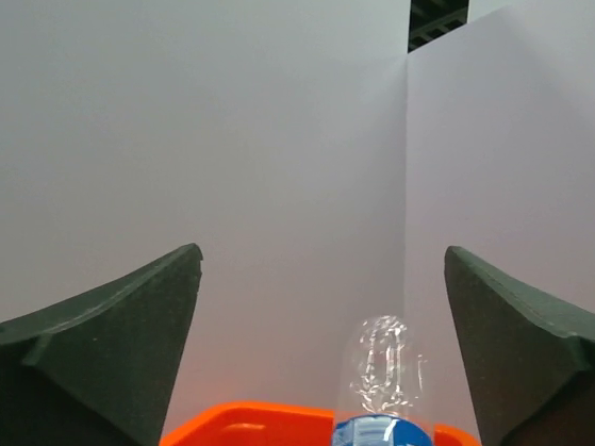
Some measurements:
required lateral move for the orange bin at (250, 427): Left
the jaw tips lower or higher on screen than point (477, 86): Lower
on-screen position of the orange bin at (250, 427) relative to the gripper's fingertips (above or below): Below
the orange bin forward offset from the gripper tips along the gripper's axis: 27 mm
